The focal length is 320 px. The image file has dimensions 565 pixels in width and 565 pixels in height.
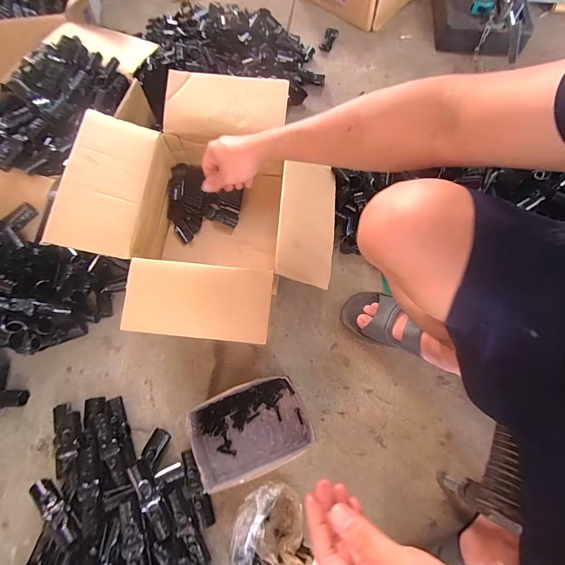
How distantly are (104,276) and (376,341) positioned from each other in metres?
0.614

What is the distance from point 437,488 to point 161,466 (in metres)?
0.517

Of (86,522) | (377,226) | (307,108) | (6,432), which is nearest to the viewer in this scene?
(377,226)

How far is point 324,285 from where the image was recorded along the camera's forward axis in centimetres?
66.0

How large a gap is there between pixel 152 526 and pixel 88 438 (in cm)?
19.5

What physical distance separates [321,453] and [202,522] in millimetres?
241

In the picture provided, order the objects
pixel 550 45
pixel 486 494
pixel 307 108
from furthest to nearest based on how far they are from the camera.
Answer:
1. pixel 550 45
2. pixel 307 108
3. pixel 486 494

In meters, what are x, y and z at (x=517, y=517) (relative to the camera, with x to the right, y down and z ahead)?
(0.303, 0.305, 0.420)

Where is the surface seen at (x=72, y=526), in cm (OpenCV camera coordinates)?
(-35.2, 41.0, 54.3)

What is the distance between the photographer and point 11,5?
0.935 m

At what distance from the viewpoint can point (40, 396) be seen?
66.2 centimetres

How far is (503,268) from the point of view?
0.314m

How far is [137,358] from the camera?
0.687 m

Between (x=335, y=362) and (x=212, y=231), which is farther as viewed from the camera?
(x=212, y=231)

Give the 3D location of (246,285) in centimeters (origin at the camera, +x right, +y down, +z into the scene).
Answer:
(-6.7, 0.6, 60.3)

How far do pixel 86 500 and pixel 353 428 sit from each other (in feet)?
1.617

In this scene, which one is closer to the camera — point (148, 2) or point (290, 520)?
point (290, 520)

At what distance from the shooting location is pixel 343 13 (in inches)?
39.51

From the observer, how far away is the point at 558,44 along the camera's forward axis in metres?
1.078

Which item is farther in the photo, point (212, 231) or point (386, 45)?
point (386, 45)

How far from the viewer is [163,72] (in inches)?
34.12

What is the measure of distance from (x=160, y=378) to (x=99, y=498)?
0.216 m

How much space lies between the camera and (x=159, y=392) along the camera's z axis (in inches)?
26.03
